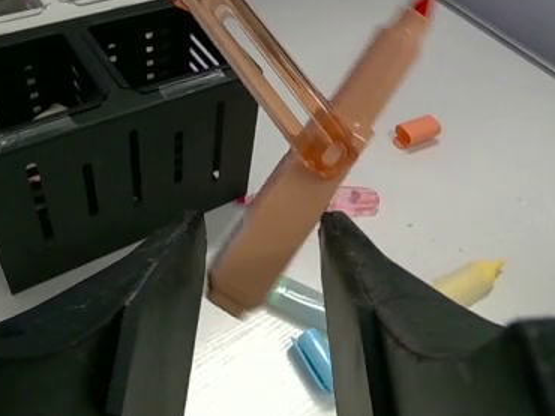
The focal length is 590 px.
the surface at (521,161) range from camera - 0.552 m
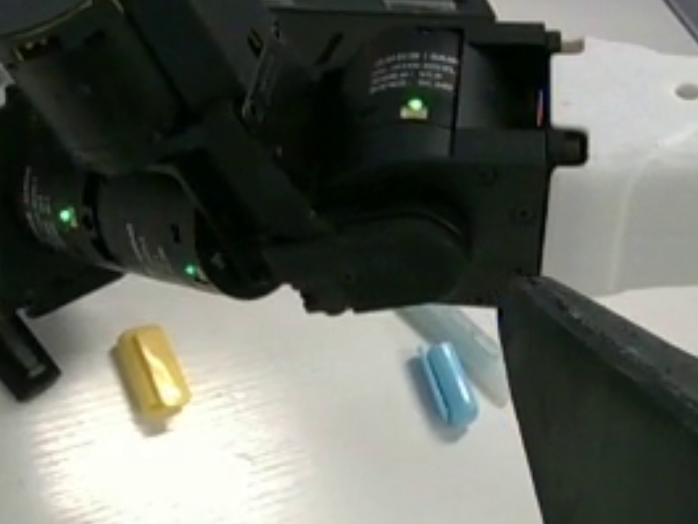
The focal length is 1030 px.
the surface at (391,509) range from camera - 0.502 m
